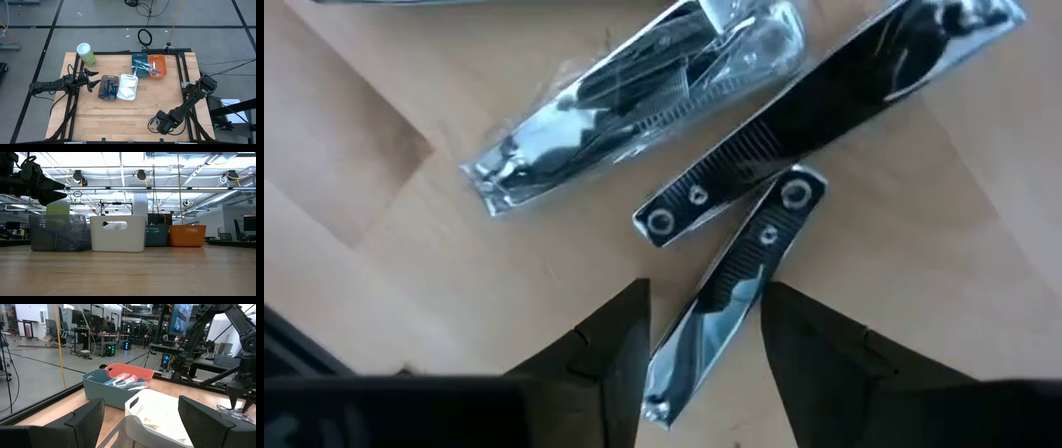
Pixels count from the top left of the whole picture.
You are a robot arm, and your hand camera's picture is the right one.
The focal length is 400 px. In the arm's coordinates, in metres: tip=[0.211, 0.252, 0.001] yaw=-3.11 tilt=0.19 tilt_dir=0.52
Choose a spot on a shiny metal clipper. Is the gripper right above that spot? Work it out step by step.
Shiny metal clipper: pixel (731, 293)
Spot straight below the gripper: (703, 294)
Offset right in the image ≈ 0.007 m
Offset up in the image ≈ 0.007 m
Image right, in the arm's axes = (cos(yaw), sin(yaw)) = (cos(-3.11), sin(-3.11)) = (-1.000, -0.032)
Image up, in the arm's axes = (-sin(yaw), cos(yaw)) = (0.032, -1.000)
Move = offset right * image right + offset up * image up = 0.007 * (-1.000, -0.032) + 0.007 * (0.032, -1.000) = (-0.007, -0.007) m
New position = tip + move = (0.211, 0.252) + (-0.007, -0.007) = (0.204, 0.245) m
Distance to move = sqrt((-0.007)^2 + (-0.007)^2) = 0.010 m
Lined up (within 0.02 m)? 0.010 < 0.02, so yes
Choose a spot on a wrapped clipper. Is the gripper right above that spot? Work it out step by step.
Wrapped clipper: pixel (632, 106)
Spot straight below the gripper: (703, 294)
Offset right in the image ≈ -0.016 m
Offset up in the image ≈ 0.051 m
Image right, in the arm's axes = (cos(yaw), sin(yaw)) = (cos(-3.11), sin(-3.11)) = (-1.000, -0.032)
Image up, in the arm's axes = (-sin(yaw), cos(yaw)) = (0.032, -1.000)
Move = offset right * image right + offset up * image up = -0.016 * (-1.000, -0.032) + 0.051 * (0.032, -1.000) = (0.018, -0.050) m
New position = tip + move = (0.211, 0.252) + (0.018, -0.050) = (0.229, 0.202) m
Distance to move = sqrt(0.018^2 + (-0.050)^2) = 0.053 m
Lined up (within 0.02 m)? 0.053 >= 0.02, so no
